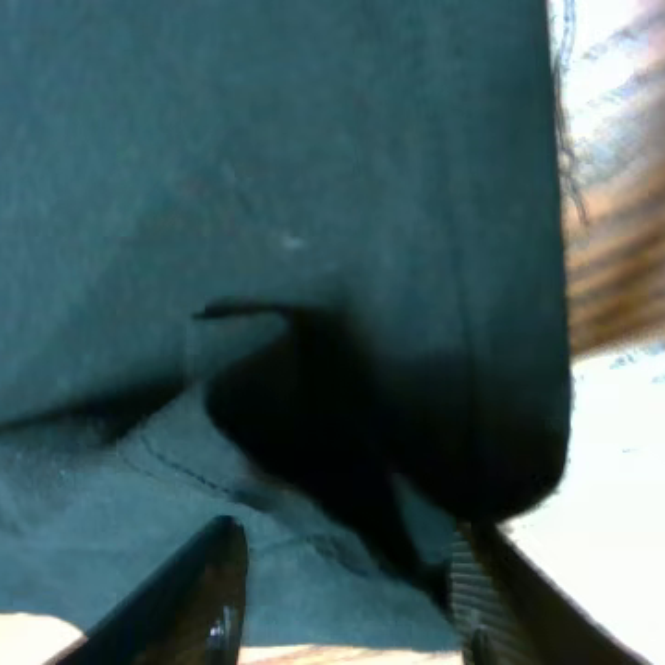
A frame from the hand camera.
(1) How far do I shift left or right to line up with the dark fabric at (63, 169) in inches? No need to be exact.
Solution: 2 in left
(2) In the wrist camera's image, what's the vertical gap between the dark fabric and the gripper's pointing direction in inches? No need to be exact.
Solution: 2 in up
